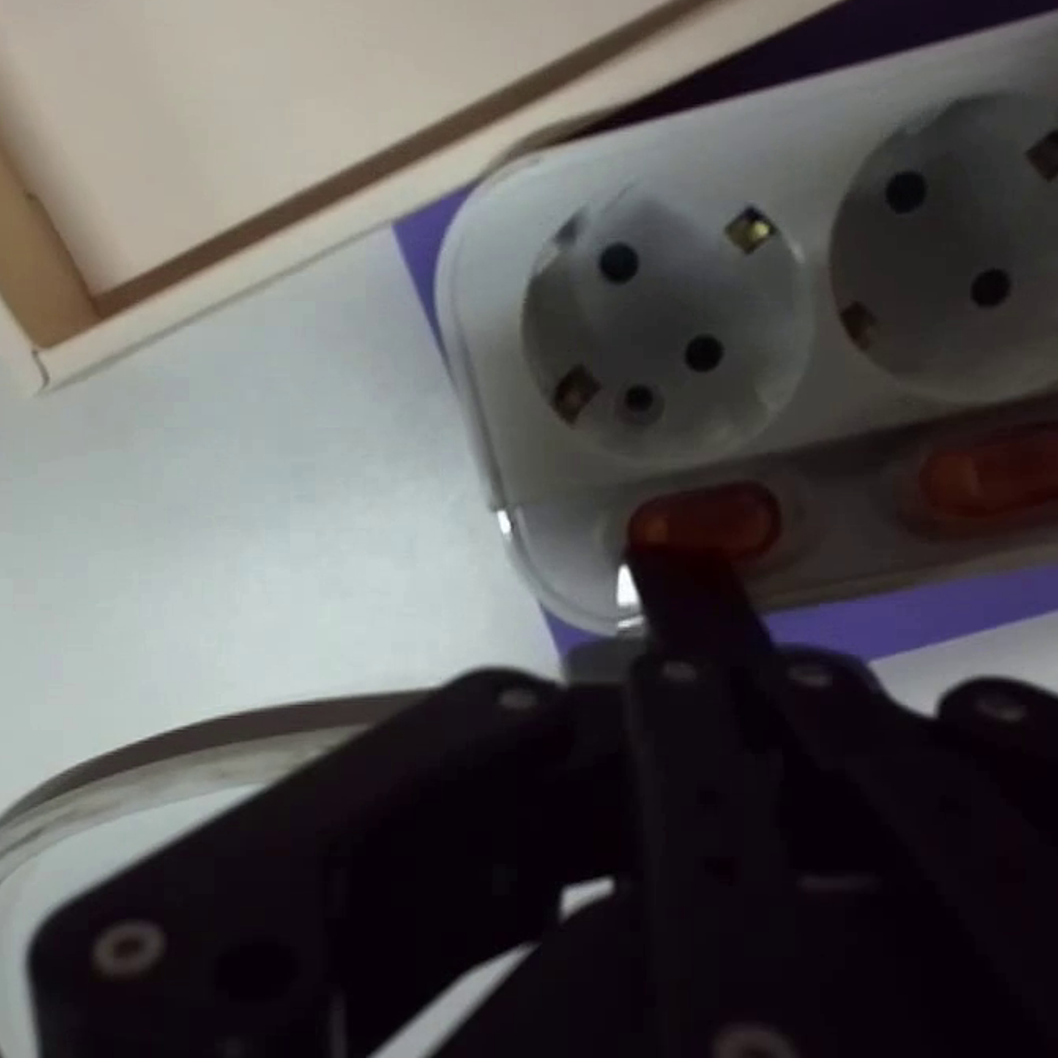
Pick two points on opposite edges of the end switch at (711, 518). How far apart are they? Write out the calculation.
Actual size: about 2.0 cm
Edge pixels: (645, 504), (782, 534)
Size in pixels = sqrt((782 - 645)^2 + (534 - 504)^2) = 140 px
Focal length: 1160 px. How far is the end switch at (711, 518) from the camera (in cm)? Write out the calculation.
Depth = focal length * actual size / size in pixels = 1160 * 2.0 / 140 = 16.6 cm
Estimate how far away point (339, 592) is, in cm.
22.2
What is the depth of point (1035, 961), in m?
0.077
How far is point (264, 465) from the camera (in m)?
0.217
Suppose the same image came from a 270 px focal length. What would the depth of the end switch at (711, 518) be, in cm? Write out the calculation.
Depth = focal length * actual size / size in pixels = 270 * 2.0 / 140 = 3.9 cm
